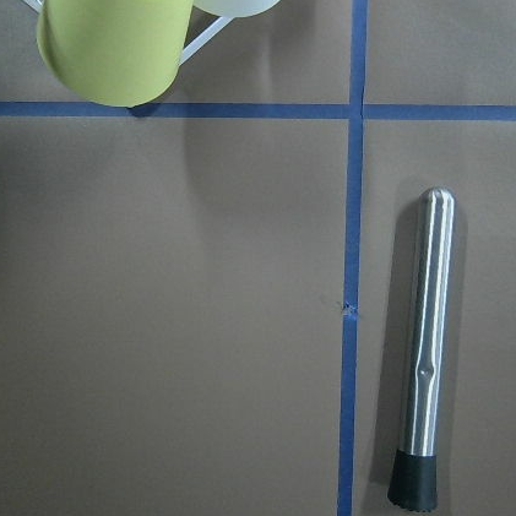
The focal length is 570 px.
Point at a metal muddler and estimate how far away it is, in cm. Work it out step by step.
Position in the image: (413, 482)
Edge pixels: (411, 509), (431, 189)
Span in the image = sqrt((431 - 411)**2 + (509 - 189)**2) = 321 px
Actual span ~ 20.6 cm
Depth = focal length * actual span / span in the image = 570 * 20.6 / 321 = 36.6 cm
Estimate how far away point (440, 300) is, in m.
0.37
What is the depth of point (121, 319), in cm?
39.7
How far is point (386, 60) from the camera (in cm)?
37.9
